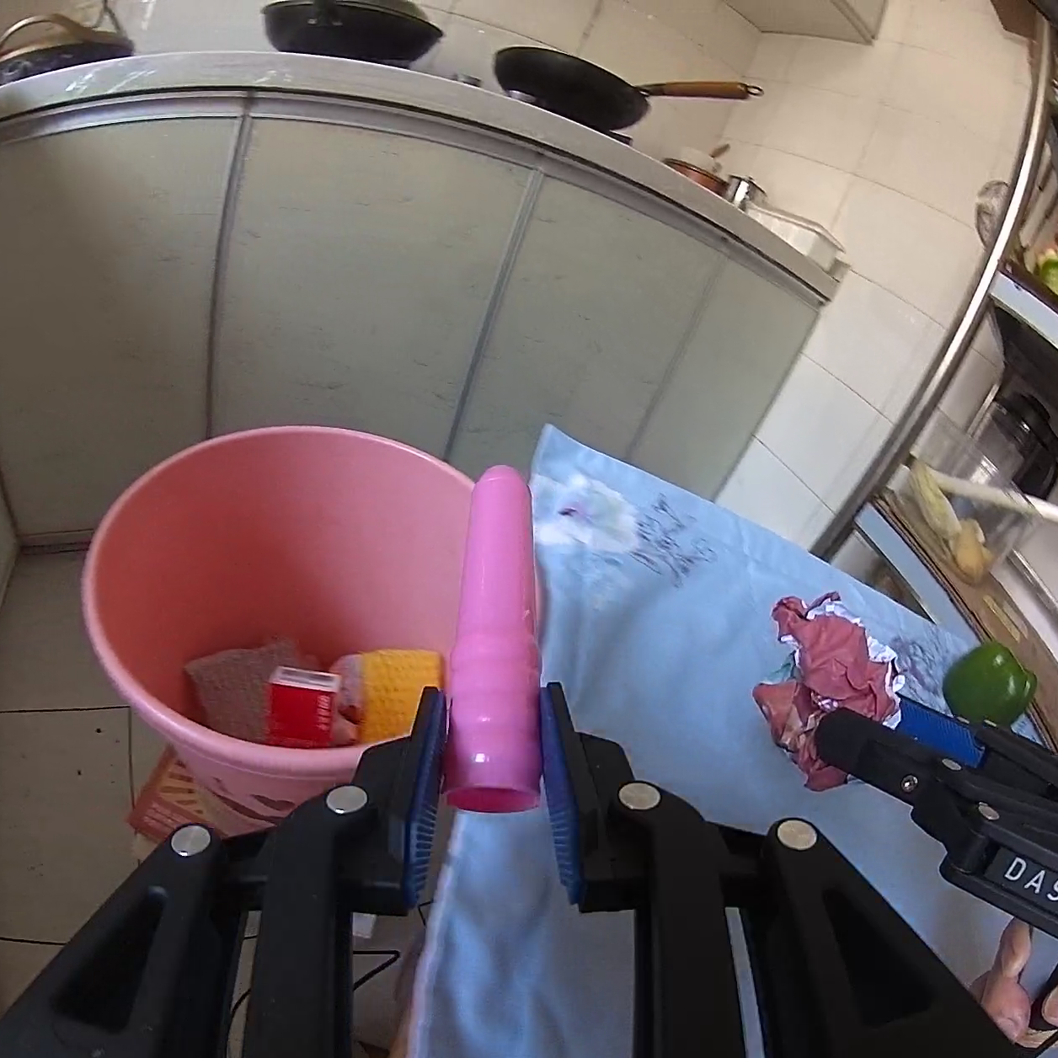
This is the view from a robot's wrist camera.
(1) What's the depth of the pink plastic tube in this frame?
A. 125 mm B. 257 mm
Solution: A. 125 mm
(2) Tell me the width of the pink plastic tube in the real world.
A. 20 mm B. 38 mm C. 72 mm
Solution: A. 20 mm
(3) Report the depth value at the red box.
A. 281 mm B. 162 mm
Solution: A. 281 mm
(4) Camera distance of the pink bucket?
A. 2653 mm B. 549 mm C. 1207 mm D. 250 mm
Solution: D. 250 mm
